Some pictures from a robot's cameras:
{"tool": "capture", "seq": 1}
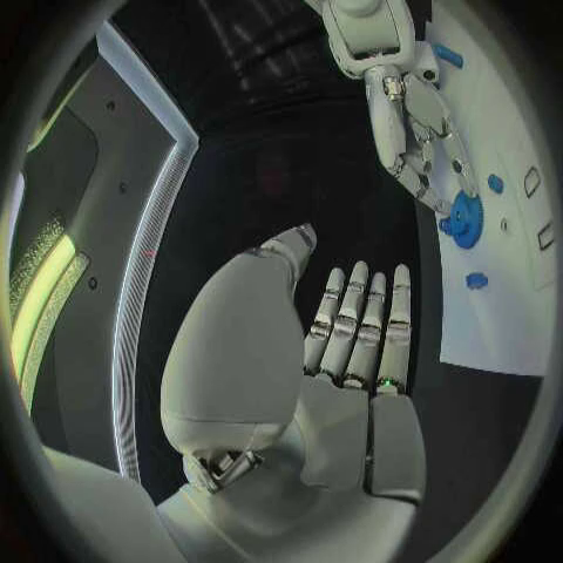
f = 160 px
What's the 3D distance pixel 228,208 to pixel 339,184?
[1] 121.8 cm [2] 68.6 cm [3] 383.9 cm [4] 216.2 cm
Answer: [2] 68.6 cm
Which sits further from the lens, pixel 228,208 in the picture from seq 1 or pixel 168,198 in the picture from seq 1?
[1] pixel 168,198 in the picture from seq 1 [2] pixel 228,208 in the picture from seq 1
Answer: [1] pixel 168,198 in the picture from seq 1
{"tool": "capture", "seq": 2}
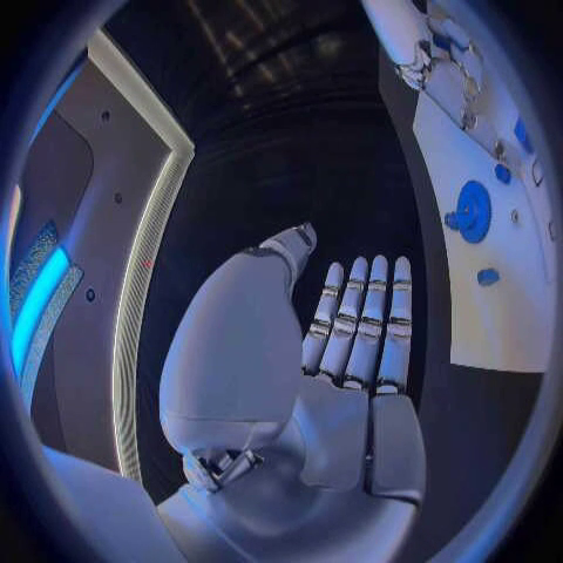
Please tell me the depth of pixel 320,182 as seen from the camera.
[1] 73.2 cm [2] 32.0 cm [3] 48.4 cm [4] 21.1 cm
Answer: [1] 73.2 cm
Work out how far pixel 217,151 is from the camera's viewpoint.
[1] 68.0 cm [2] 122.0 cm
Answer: [2] 122.0 cm
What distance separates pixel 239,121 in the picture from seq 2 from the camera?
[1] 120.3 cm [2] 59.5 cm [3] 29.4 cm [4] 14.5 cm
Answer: [1] 120.3 cm
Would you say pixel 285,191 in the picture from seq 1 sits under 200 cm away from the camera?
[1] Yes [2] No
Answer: [1] Yes
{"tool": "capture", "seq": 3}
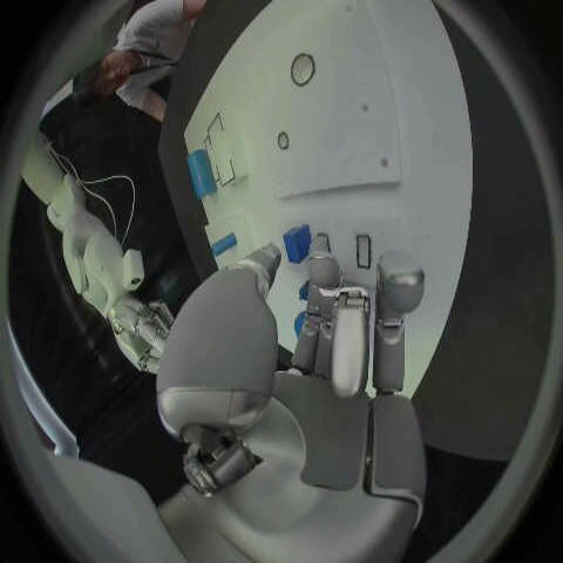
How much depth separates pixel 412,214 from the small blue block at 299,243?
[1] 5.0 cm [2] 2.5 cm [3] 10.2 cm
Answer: [1] 5.0 cm
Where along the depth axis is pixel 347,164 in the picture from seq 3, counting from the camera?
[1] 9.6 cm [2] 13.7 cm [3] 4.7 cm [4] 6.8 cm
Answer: [1] 9.6 cm
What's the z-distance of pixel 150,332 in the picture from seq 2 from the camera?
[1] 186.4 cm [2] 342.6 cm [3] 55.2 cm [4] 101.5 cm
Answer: [4] 101.5 cm
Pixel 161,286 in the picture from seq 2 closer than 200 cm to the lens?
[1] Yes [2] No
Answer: [1] Yes
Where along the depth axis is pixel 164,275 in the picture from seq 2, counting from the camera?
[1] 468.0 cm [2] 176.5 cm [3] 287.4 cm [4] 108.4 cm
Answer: [4] 108.4 cm
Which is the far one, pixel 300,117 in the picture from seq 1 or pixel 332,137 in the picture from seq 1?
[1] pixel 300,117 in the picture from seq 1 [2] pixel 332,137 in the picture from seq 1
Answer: [1] pixel 300,117 in the picture from seq 1
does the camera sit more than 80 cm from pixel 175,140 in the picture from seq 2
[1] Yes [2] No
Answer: [1] Yes
